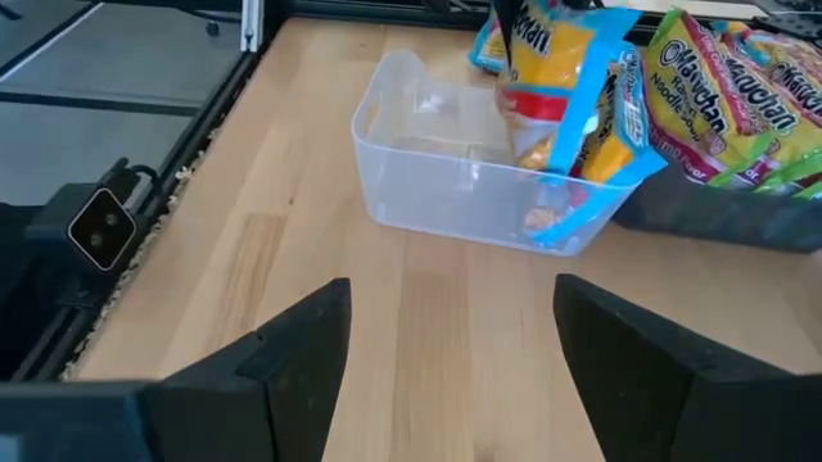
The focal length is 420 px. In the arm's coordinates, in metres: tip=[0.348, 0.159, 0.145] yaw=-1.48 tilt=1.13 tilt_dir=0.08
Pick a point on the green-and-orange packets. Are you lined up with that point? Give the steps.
Green-and-orange packets: pixel (737, 89)
Spot straight below the gripper: below the picture
Offset right in the picture ≈ 0.236 m
Offset up in the picture ≈ 0.228 m
Picture right, in the arm's axes = (cos(yaw), sin(yaw)) = (cos(-1.48), sin(-1.48)) = (0.091, -0.996)
Picture up, in the arm's axes = (-sin(yaw), cos(yaw)) = (0.996, 0.091)
Move = offset right · picture right + offset up · picture up = 0.236 · (0.091, -0.996) + 0.228 · (0.996, 0.091) = (0.249, -0.214) m
New position = tip + move = (0.348, 0.159) + (0.249, -0.214) = (0.597, -0.055) m
Distance to move = √(0.249² + (-0.214)²) = 0.328 m
Lined up (within 0.02 m)? 0.328 ≥ 0.02, so no
